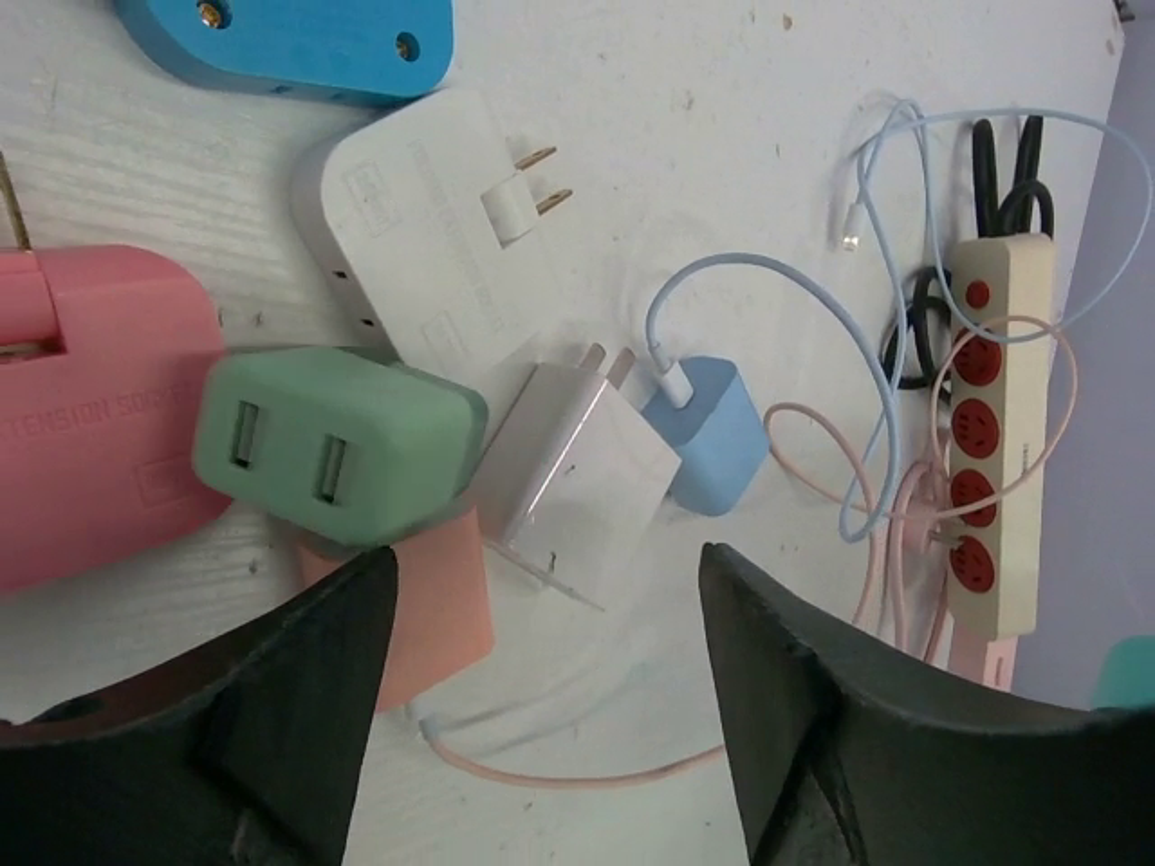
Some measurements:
Question: in this photo, which way does the pink adapter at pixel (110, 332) have to slide to end up at the pale green USB plug: right or left?
a: left
b: right
Answer: b: right

Question: Does the pale green USB plug have a width below 9.6 cm?
a: Yes
b: No
Answer: a: Yes

